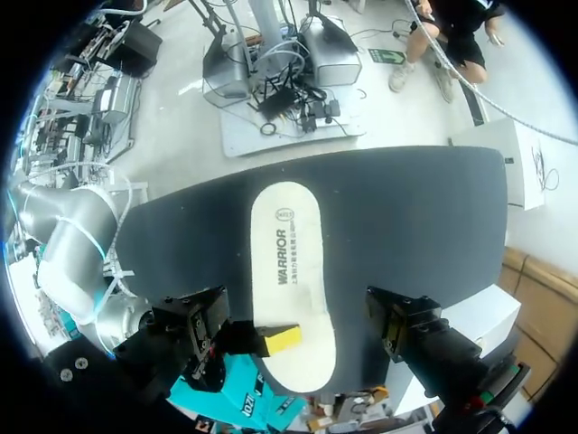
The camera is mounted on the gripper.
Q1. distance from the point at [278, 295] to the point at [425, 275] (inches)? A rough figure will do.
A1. 13in

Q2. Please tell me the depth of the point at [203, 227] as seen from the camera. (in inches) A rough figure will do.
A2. 15in

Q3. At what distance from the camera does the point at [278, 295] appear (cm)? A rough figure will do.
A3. 17cm

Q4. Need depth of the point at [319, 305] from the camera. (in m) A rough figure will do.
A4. 0.17m

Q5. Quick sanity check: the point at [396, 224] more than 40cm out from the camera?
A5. no

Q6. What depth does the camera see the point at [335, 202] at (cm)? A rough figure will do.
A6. 33cm

